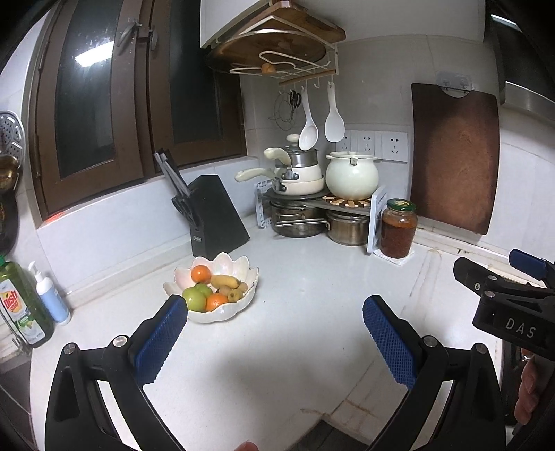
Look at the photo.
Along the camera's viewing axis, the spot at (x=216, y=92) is 617 millimetres out.
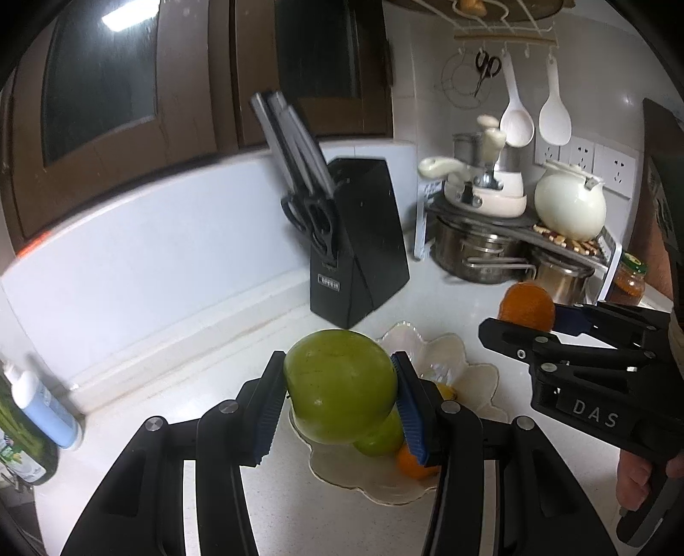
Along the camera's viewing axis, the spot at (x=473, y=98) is 386 millimetres out.
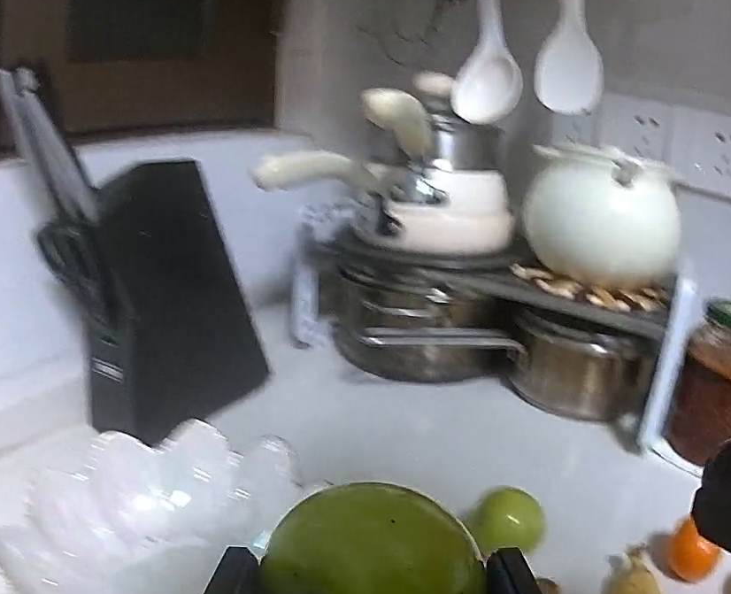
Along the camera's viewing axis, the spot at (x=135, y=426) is 409 millimetres out.
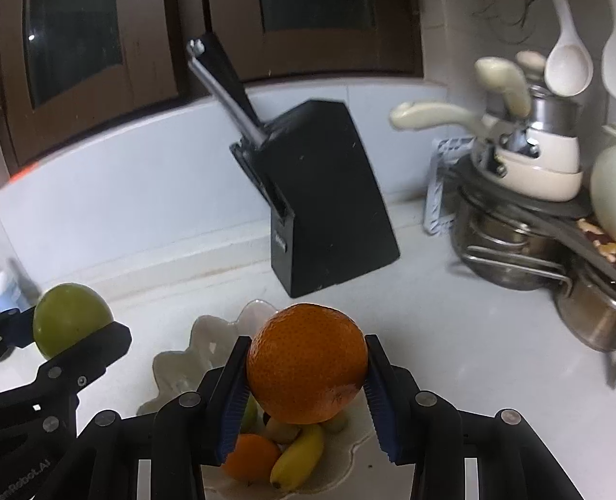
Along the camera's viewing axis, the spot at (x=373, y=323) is 334 millimetres out.
